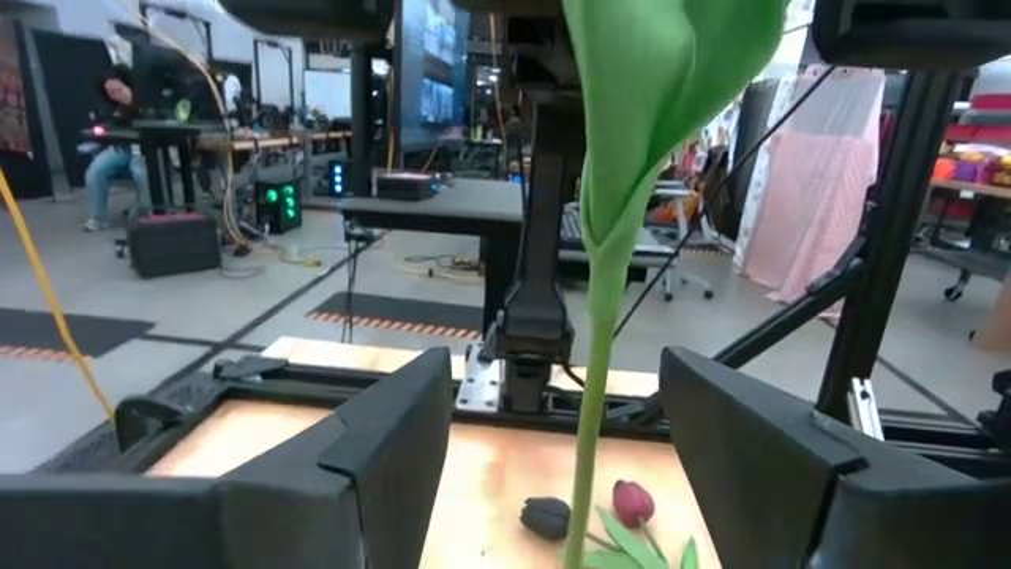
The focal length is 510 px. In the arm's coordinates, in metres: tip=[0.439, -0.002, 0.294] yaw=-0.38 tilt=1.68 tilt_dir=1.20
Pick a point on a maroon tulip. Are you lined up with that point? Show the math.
Maroon tulip: pixel (629, 497)
Where the gripper would land if lowered vertically: (557, 379)
Error right in the picture ≈ 0.113 m
Error up in the picture ≈ 0.315 m (as if seen from straight overhead; perspective puts the point's pixel below the landing spot)
Picture right, in the arm's axes = (cos(yaw), sin(yaw)) = (cos(-0.38), sin(-0.38)) = (0.929, -0.371)
Picture up, in the arm's axes = (-sin(yaw), cos(yaw)) = (0.371, 0.929)
Move = error right · picture right + error up · picture up = 0.113 · (0.929, -0.371) + 0.315 · (0.371, 0.929) = (0.222, 0.251) m
Goal = tip + move = (0.439, -0.002) + (0.222, 0.251) = (0.661, 0.249) m
Length of the move = √(0.222² + 0.251²) = 0.335 m
Lined up (within 0.02 m)? 0.335 ≥ 0.02, so no
